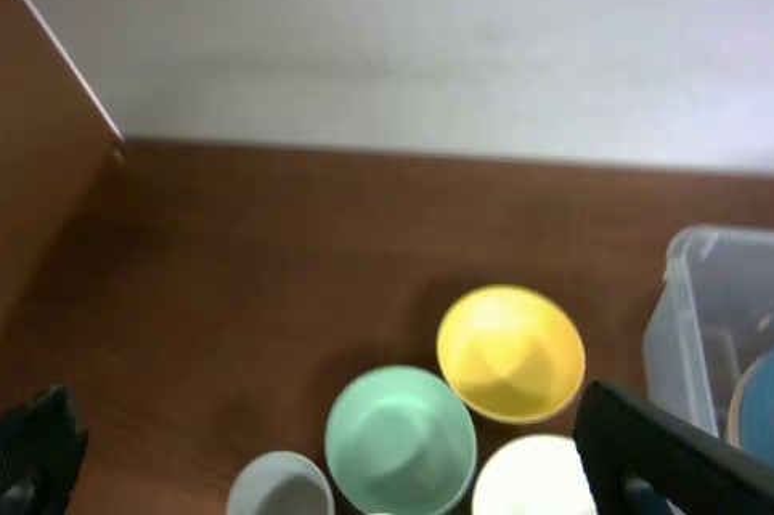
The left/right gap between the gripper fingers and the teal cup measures 58 mm to the right.
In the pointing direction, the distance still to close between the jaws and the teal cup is 268 mm.
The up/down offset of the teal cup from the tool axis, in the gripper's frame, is 292 mm down.
